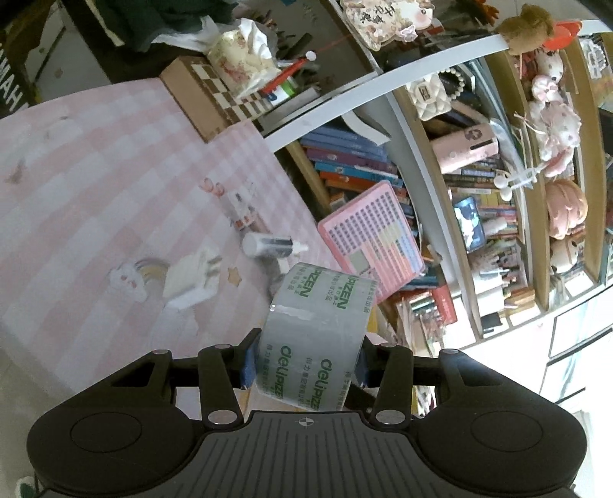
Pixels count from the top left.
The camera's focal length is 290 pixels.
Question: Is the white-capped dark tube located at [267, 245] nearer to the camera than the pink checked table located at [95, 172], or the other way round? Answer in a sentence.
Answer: Of the pink checked table located at [95, 172] and the white-capped dark tube located at [267, 245], nearest the camera position is the pink checked table.

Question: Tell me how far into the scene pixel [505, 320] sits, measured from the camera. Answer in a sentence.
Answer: Measured from the camera, pixel [505, 320] is 89.8 cm away.

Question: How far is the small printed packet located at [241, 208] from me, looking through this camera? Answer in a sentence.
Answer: The small printed packet located at [241, 208] is at a depth of 38.9 cm.

